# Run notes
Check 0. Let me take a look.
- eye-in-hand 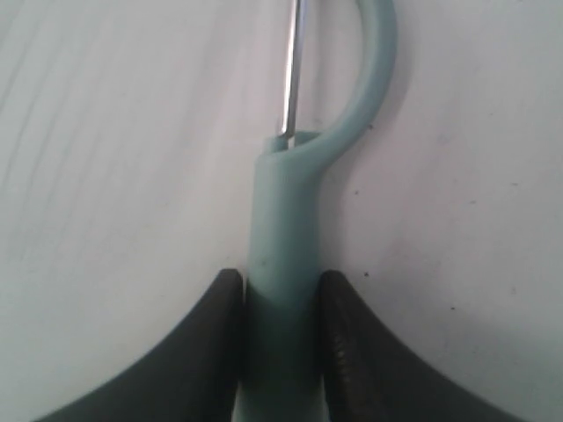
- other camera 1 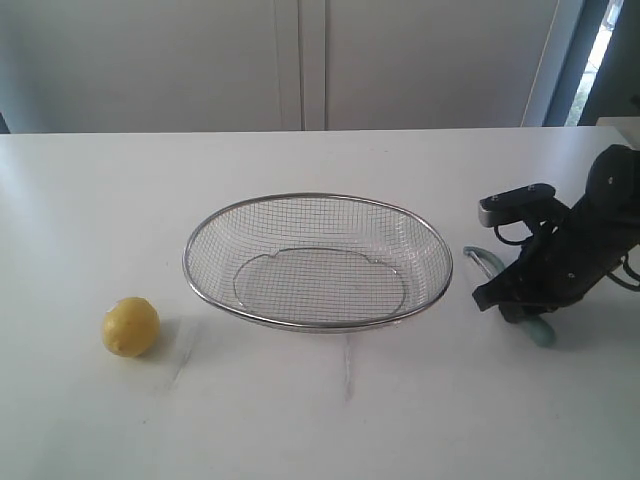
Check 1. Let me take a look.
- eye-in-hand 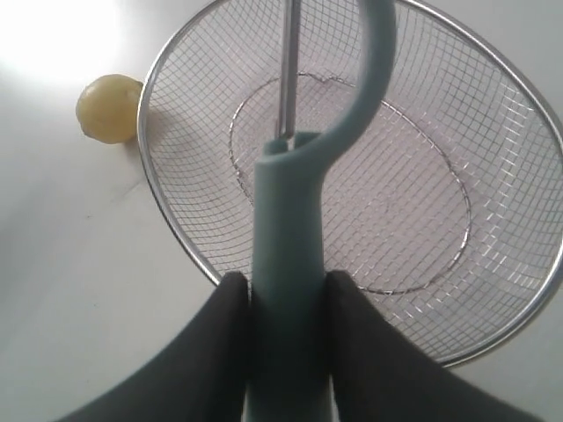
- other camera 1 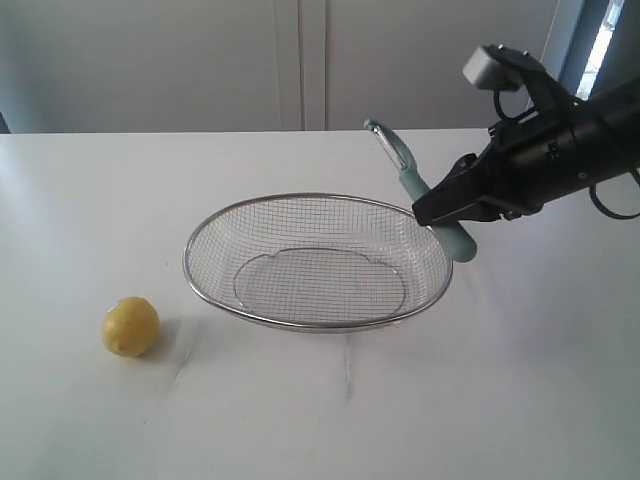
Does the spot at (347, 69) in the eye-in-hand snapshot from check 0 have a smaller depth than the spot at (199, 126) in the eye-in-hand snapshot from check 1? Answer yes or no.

Yes.

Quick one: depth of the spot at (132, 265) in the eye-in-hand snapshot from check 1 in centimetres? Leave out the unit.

37.3

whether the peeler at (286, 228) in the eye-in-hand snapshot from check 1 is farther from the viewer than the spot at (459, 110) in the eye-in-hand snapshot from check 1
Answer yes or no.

No.

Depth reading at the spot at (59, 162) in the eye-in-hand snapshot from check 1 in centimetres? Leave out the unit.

45.6

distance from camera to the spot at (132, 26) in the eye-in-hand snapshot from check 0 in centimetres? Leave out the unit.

11.7

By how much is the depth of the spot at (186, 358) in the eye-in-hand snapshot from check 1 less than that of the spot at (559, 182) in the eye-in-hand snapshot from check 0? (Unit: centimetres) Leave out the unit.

4.3

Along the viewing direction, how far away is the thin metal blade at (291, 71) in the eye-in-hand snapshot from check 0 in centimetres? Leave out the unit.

11.7

